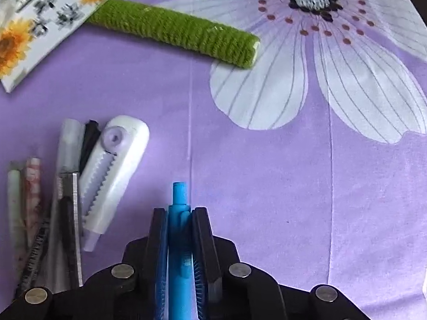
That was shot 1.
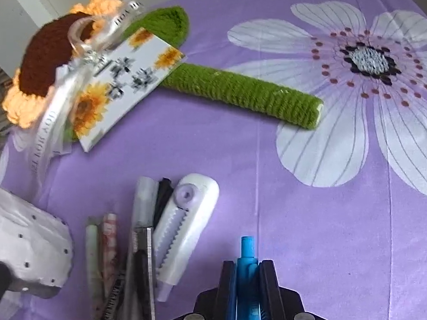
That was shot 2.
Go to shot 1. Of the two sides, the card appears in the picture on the left.
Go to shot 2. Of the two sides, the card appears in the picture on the left.
